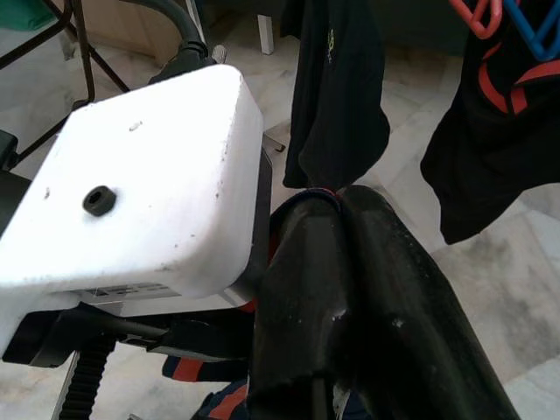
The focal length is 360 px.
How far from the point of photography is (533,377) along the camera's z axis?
74.1 cm

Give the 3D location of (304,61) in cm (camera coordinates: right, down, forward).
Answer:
(3.9, -24.3, 59.8)

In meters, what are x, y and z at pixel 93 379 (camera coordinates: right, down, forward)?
(-0.062, 0.057, 0.115)

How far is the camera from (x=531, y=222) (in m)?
0.94

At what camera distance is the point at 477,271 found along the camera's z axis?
34.28 inches

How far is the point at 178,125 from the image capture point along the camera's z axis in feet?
0.24

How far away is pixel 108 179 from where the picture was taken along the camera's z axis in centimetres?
7.0

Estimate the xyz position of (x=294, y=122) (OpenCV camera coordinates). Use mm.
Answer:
(25, -156, 671)

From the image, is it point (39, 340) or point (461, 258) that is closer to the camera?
point (39, 340)

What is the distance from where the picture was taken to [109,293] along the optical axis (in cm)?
7.3

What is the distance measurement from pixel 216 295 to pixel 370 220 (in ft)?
0.11

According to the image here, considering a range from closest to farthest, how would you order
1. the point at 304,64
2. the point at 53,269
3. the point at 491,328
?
the point at 53,269, the point at 304,64, the point at 491,328

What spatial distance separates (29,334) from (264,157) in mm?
72

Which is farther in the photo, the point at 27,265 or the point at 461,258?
the point at 461,258

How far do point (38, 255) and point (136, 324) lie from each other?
1.72 inches

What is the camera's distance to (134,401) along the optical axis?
76.5 centimetres

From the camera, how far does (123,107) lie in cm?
8.3

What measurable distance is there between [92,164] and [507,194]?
0.61 meters

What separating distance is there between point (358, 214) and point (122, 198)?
1.86 inches

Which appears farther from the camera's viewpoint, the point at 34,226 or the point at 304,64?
the point at 304,64

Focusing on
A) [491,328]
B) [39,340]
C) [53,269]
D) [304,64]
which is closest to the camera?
[53,269]

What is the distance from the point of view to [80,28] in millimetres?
926
